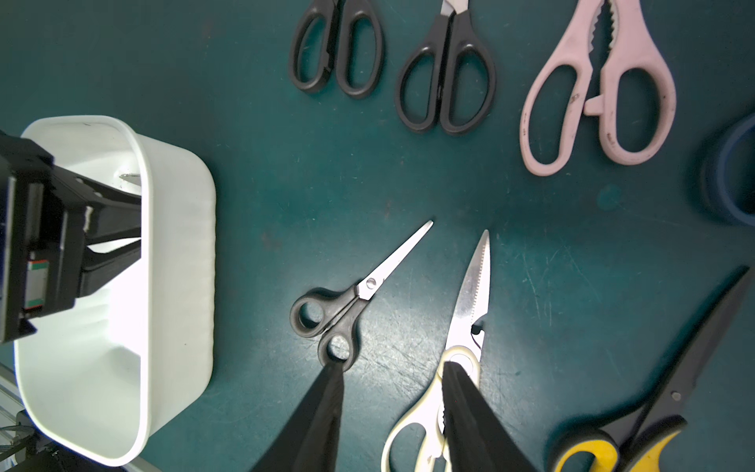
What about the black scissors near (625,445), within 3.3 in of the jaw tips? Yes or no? No
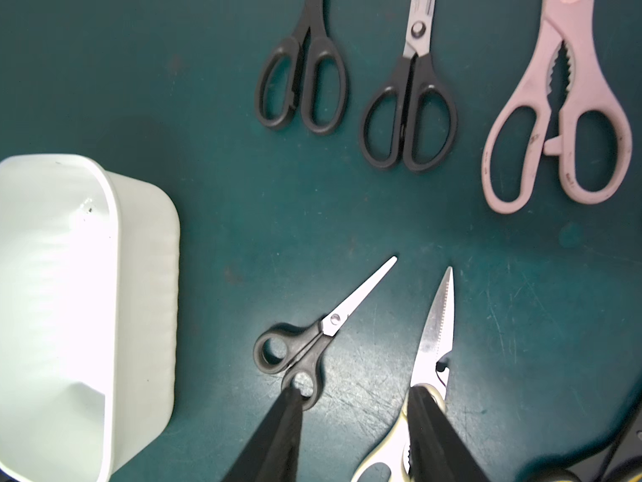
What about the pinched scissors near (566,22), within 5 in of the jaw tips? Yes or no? No
